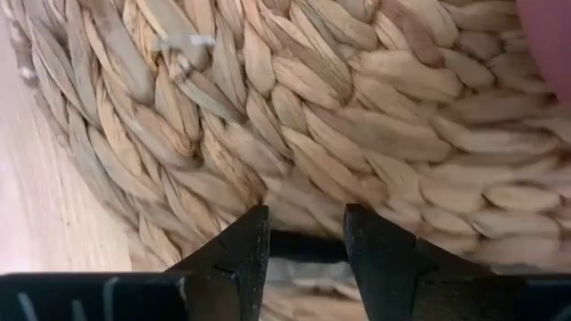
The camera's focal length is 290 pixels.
Between the spot at (258, 285) and the spot at (116, 134), the object deeper in the scene is the spot at (116, 134).
Measured from the camera, the spot at (146, 105) is 11.5cm away.
The spot at (438, 146) lies at roughly 10.6cm from the camera.
